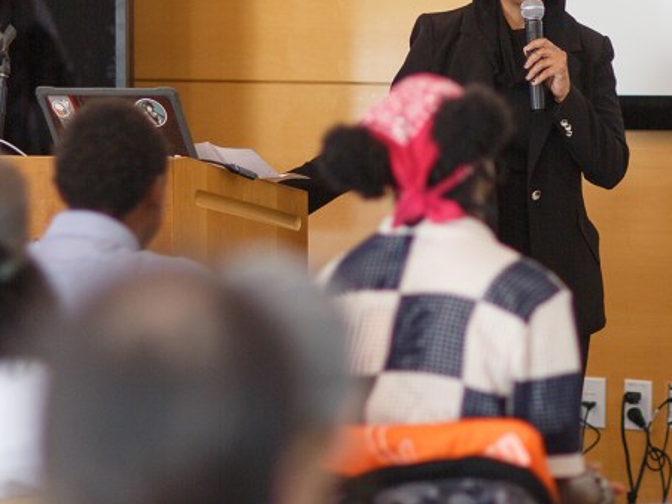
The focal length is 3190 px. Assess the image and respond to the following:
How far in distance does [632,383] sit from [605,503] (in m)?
4.93

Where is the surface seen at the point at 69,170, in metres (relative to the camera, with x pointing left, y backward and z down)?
(0.42, -5.05, -0.13)

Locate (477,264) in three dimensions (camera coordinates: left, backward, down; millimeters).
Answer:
(-185, -4172, 17)

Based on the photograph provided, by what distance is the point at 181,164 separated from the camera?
623 centimetres

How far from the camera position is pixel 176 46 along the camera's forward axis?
9949 mm

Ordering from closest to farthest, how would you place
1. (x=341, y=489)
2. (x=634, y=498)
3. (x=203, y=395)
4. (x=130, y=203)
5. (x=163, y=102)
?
(x=203, y=395) < (x=341, y=489) < (x=130, y=203) < (x=163, y=102) < (x=634, y=498)

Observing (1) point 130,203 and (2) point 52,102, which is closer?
(1) point 130,203

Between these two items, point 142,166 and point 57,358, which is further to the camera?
point 142,166

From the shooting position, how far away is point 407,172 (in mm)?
4485

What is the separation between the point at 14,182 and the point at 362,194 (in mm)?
669

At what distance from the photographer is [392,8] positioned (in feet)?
31.7

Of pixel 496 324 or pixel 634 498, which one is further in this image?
pixel 634 498

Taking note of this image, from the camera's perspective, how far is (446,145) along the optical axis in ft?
14.6

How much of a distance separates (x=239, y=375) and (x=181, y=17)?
329 inches

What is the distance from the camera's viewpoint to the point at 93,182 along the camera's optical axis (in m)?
5.00

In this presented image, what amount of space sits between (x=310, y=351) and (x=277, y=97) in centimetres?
814

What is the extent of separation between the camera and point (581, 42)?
7427 mm

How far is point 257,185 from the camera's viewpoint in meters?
6.85

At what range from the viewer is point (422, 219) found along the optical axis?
4345 millimetres

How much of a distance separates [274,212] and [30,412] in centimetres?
345

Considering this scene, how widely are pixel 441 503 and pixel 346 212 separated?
5.99 meters

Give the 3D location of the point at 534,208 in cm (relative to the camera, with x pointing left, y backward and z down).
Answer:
(-45, -723, -10)

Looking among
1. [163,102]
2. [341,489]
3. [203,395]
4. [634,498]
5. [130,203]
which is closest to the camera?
[203,395]
